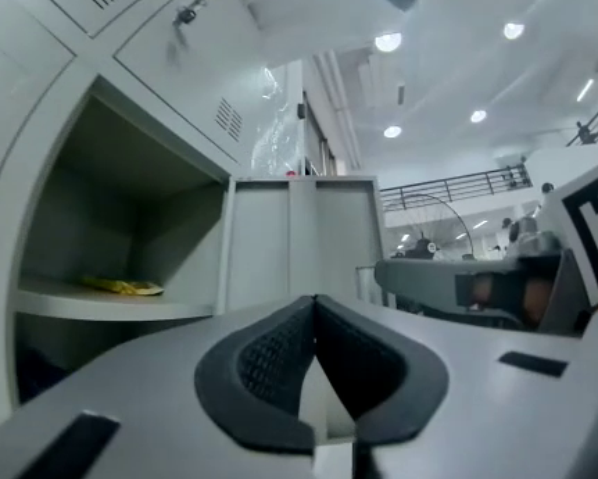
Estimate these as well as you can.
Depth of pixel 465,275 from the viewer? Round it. 4 inches
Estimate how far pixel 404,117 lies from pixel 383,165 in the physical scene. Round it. 72 inches
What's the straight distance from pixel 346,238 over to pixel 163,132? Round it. 12 inches
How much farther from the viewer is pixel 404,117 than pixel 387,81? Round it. 36 inches
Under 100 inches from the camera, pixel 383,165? Nope
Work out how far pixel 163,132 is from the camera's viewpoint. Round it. 9 inches
